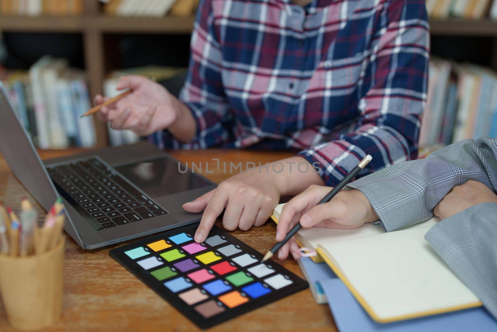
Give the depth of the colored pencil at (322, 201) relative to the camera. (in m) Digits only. 0.867
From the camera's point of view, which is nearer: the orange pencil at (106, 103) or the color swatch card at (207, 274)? color swatch card
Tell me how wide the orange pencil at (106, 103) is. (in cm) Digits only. 0.8
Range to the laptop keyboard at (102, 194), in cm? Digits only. 100.9
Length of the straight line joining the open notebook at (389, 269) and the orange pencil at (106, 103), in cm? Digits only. 56.8
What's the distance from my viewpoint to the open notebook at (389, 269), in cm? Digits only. 76.9
